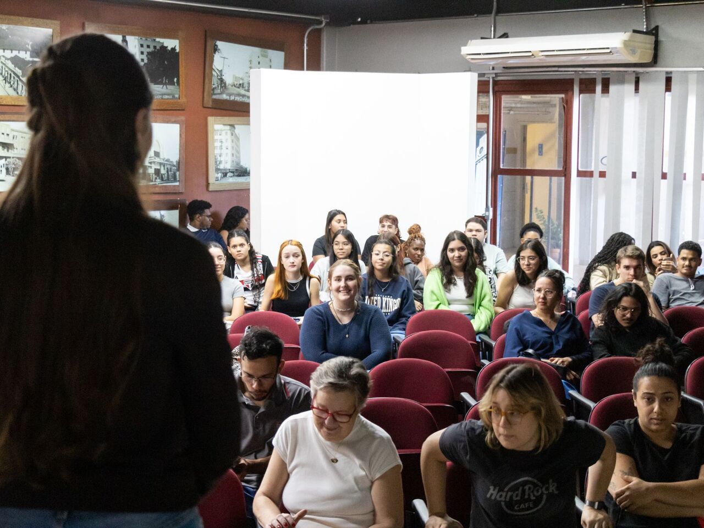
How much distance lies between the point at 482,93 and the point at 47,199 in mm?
9088

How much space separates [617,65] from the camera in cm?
878

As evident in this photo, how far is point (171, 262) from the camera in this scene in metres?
1.01

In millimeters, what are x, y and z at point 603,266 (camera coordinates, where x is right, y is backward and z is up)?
(2038, -6725, -20)

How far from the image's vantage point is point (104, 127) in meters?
1.04

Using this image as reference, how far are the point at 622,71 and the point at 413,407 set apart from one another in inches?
254

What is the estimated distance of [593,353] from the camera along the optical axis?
15.7ft

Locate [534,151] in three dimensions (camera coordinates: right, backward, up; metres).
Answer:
(2.10, -9.51, 1.29)

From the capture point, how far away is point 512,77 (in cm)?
942

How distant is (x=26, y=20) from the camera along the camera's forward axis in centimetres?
763

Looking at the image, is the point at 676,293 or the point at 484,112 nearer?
the point at 676,293

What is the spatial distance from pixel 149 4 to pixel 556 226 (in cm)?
511

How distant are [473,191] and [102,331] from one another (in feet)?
27.1

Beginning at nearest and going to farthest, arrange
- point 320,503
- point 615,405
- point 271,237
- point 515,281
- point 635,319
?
point 320,503 → point 615,405 → point 635,319 → point 515,281 → point 271,237

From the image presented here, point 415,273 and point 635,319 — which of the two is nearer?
point 635,319

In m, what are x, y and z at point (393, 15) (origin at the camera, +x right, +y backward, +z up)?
(0.50, -10.01, 3.02)

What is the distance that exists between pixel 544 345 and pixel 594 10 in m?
5.45

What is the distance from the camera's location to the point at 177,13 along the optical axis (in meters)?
8.98

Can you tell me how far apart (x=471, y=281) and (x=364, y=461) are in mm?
3588

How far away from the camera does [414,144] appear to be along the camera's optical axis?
358 inches

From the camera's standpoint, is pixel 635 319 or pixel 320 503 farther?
pixel 635 319

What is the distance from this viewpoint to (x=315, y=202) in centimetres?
863

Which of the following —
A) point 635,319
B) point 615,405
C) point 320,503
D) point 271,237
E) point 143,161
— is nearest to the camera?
point 143,161
